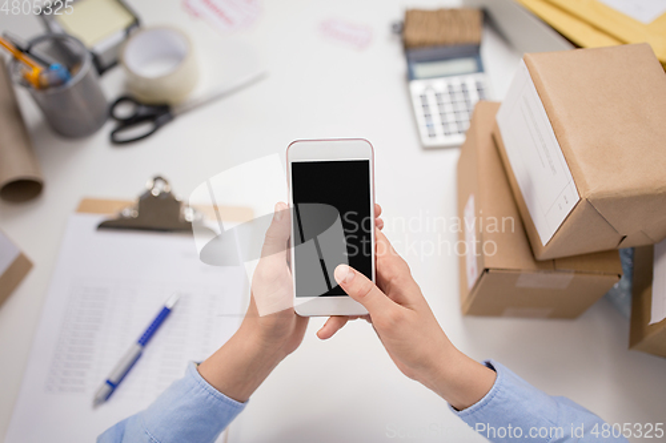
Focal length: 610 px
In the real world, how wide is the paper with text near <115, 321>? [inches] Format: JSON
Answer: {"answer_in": 7.0}
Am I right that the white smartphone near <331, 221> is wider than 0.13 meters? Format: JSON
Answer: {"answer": false}
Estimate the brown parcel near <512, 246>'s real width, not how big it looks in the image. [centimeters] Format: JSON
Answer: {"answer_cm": 19.3}
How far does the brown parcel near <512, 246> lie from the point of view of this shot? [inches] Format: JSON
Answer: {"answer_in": 23.2}
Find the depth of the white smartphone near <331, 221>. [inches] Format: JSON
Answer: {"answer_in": 20.4}
